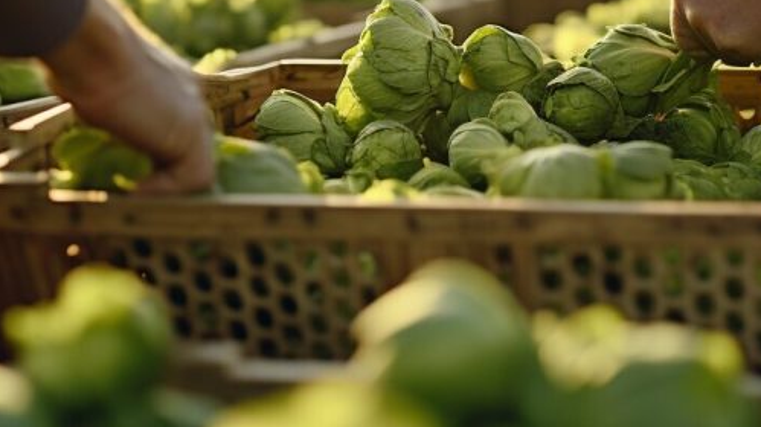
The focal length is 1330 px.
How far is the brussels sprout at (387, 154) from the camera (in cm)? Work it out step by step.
Edges: (350, 156), (424, 155)
Physical size ≈ 13.8 cm
Size in the image = √((424 − 350)² + (156 − 155)²) = 74 px
Distance = focal length × physical size / size in the image = 1330 × 13.8 / 74 = 248.0 cm
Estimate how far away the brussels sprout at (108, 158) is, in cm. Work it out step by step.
Edges: (51, 155), (151, 161)
Physical size ≈ 14.1 cm
Size in the image = √((151 − 51)² + (161 − 155)²) = 100 px
Distance = focal length × physical size / size in the image = 1330 × 14.1 / 100 = 187.5 cm
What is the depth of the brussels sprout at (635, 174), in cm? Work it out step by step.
Edges: (604, 170), (674, 170)
Physical size ≈ 10.8 cm
Size in the image = 674 − 604 = 70 px
Distance = focal length × physical size / size in the image = 1330 × 10.8 / 70 = 205.2 cm
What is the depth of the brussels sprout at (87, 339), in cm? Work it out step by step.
Edges: (28, 381), (159, 298)
Physical size ≈ 14.6 cm
Size in the image = √((159 − 28)² + (381 − 298)²) = 155 px
Distance = focal length × physical size / size in the image = 1330 × 14.6 / 155 = 125.3 cm
